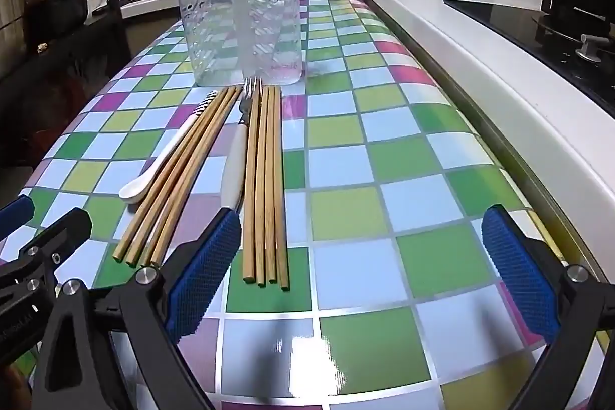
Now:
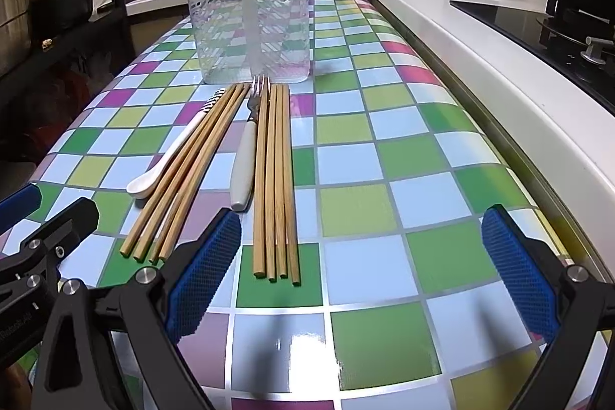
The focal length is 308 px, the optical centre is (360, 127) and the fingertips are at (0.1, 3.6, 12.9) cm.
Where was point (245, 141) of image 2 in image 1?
[236, 144]
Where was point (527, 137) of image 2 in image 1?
[521, 137]
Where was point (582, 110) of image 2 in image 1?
[577, 109]
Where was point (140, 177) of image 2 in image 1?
[132, 181]
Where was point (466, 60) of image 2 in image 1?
[459, 59]
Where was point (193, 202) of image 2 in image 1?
[184, 207]
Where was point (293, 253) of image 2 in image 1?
[282, 257]
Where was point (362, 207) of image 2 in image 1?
[352, 210]
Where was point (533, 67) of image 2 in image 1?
[528, 66]
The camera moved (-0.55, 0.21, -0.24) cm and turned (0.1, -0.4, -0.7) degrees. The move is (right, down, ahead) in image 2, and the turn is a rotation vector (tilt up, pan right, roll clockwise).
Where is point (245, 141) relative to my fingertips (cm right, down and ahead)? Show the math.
Match in image 1: (236, 144)
Lens distortion: small
Without the rotation = (236, 144) rotated by (-0.1, 0.4, 0.7) degrees = (238, 143)
Shift in x = 238 - 245 = -7 px, too small to triangulate
Depth by eye ≈ 24.3 cm
Right of the camera ≈ -9.5 cm
Down from the camera ≈ 1.1 cm
From the fingertips = (right, down, depth) - fingertips = (-9.5, 1.1, 24.3) - (0.1, 3.6, 12.9) = (-9.6, -2.5, 11.4) cm
Between the fingers? no
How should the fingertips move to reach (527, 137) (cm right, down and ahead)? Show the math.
Match in image 1: (521, 137)
Lens distortion: too large to triangulate
Depth by eye ≈ 21.8 cm
Right of the camera ≈ 13.3 cm
Down from the camera ≈ 0.8 cm
From the fingertips = (right, down, depth) - fingertips = (13.3, 0.8, 21.8) - (0.1, 3.6, 12.9) = (13.2, -2.8, 8.9) cm
Between the fingers? no
